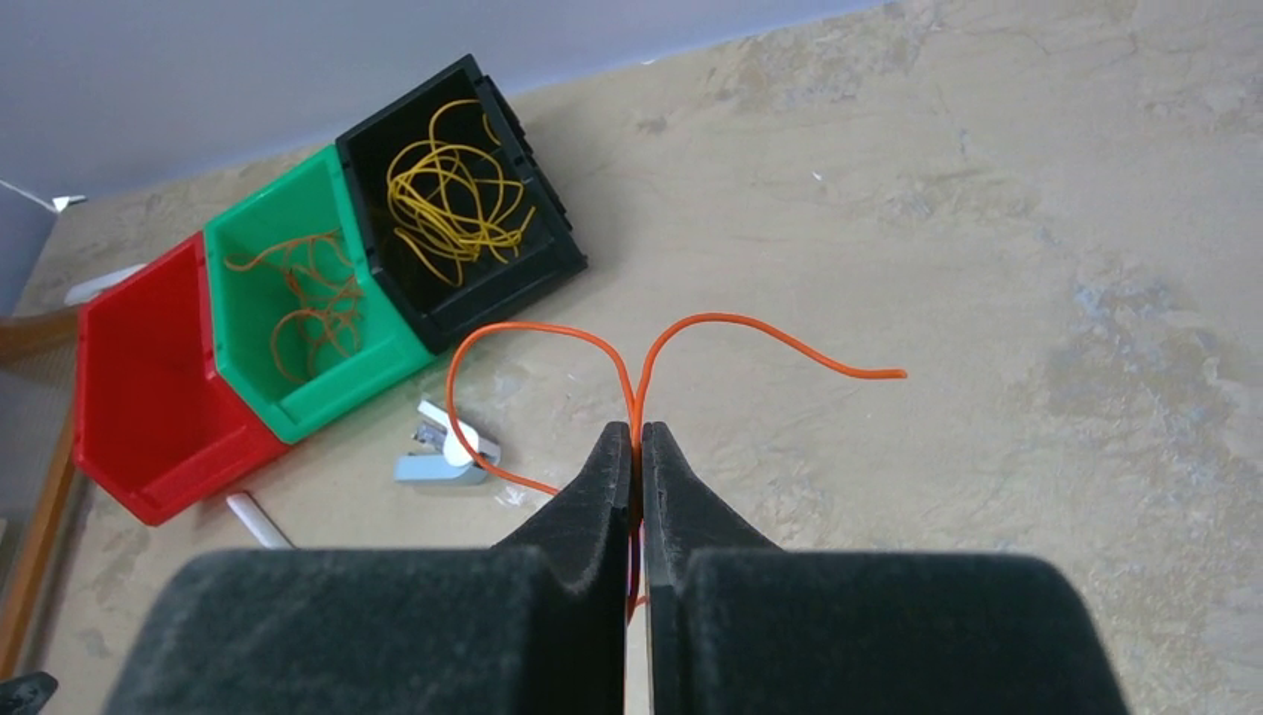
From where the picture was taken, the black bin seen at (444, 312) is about 42.2cm away.
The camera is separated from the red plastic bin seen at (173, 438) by 49.6cm.
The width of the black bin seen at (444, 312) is 12.3cm.
